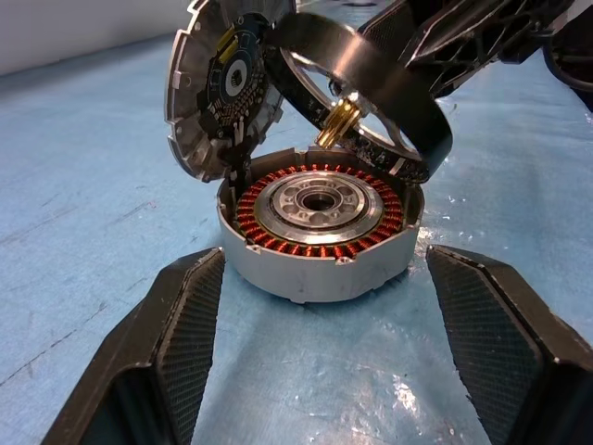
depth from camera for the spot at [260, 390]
122 millimeters
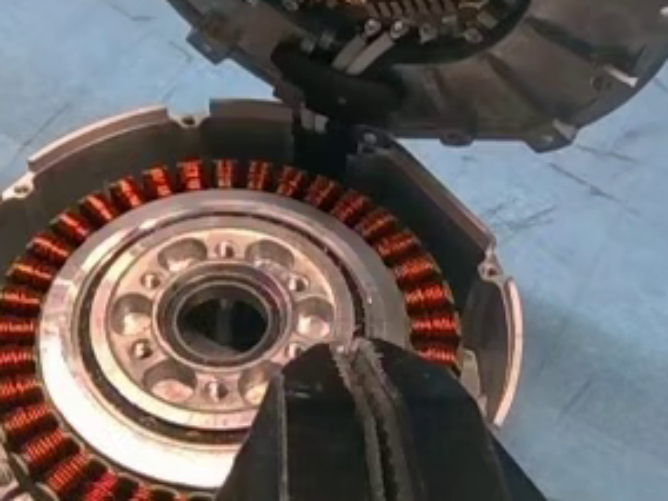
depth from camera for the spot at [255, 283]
160 millimeters
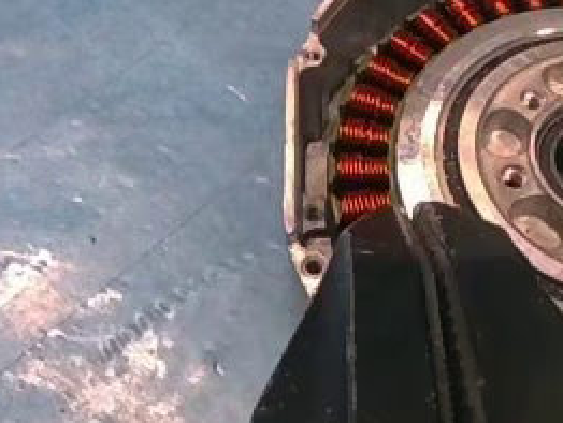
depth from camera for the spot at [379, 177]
132 millimeters
